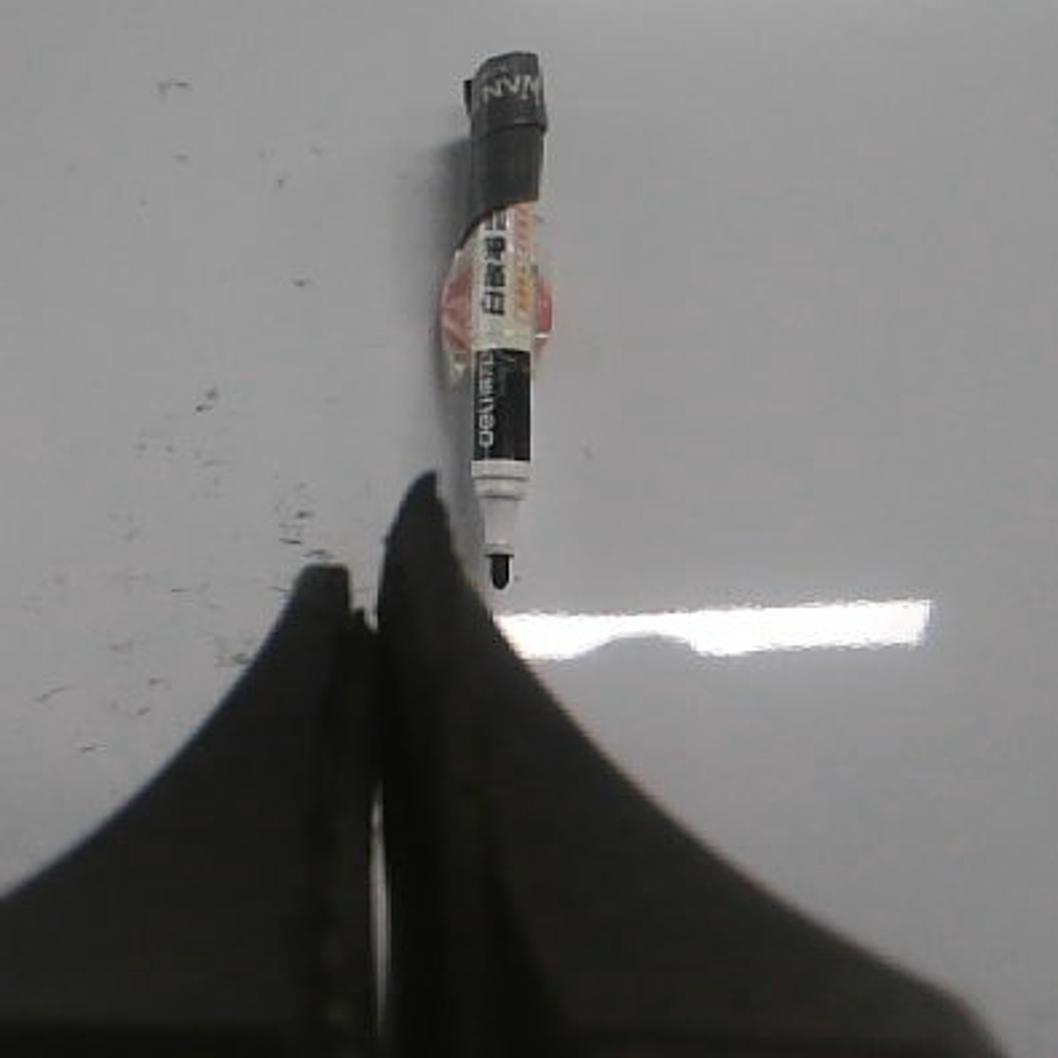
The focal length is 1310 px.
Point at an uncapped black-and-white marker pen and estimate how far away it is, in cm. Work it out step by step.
Position in the image: (502, 295)
Endpoints: (480, 514), (515, 54)
Size in pixels = √((515 − 480)² + (514 − 54)²) = 461 px
Physical size ≈ 11.8 cm
Distance from the camera = focal length × physical size ÷ size in pixels = 1310 × 11.8 ÷ 461 = 33.5 cm
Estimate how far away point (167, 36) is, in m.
0.38
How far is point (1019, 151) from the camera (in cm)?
36.4
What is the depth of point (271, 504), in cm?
34.1
